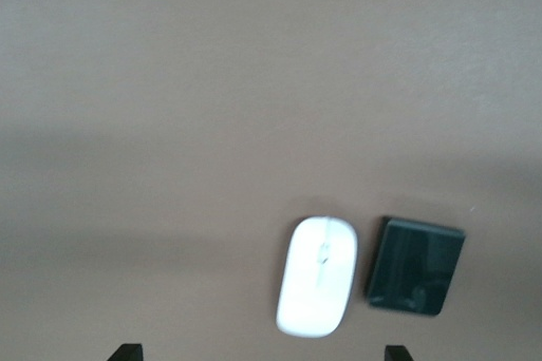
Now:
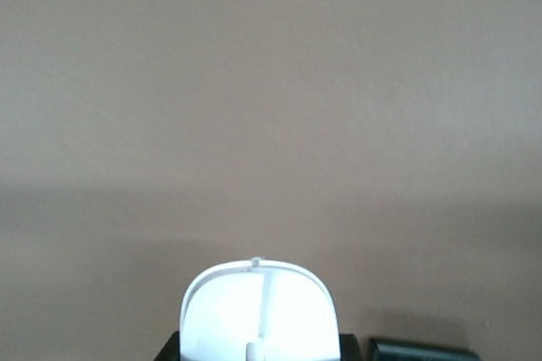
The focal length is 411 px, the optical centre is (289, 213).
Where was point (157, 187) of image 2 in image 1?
[225, 92]
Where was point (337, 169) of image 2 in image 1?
[365, 82]
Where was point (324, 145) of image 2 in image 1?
[356, 62]
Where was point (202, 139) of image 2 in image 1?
[261, 55]
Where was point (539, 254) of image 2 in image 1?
[516, 156]
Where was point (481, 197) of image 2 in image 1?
[475, 109]
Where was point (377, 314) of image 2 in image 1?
[389, 197]
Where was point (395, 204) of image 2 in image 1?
[408, 111]
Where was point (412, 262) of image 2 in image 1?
[418, 158]
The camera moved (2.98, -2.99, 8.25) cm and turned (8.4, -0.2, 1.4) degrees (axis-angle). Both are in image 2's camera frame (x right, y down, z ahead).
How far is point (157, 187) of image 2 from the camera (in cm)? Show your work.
Same point in image 1: (225, 92)
Lens distortion: small
Corrected for the turn = (225, 92) rotated by (-8.4, 0.2, -1.4) degrees = (226, 157)
Disparity in x = 226 − 157 = 69 px
Pixels from centre = 226 − 289 = -63 px
Depth = (focal length × move right − pixels from centre × move ahead) ÷ disparity = (411 × 2.98 − (-63) × 8.25) ÷ 69 = (1224.78 − (-519.75)) ÷ 69 = 1744.53 ÷ 69 = 25.3 cm
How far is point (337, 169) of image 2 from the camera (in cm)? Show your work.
Same point in image 1: (365, 82)
Lens distortion: small
Corrected for the turn = (365, 82) rotated by (-8.4, 0.2, -1.4) degrees = (361, 144)
Disparity in y = 144 − 169 = -25 px
Pixels from centre = 144 − 213 = -69 px
Depth = (focal length × move down − pixels from centre × move ahead) ÷ disparity = (411 × (-2.99) − (-69) × 8.25) ÷ (-25) = (-1228.89 − (-569.25)) ÷ (-25) = -659.64 ÷ (-25) = 26.4 cm
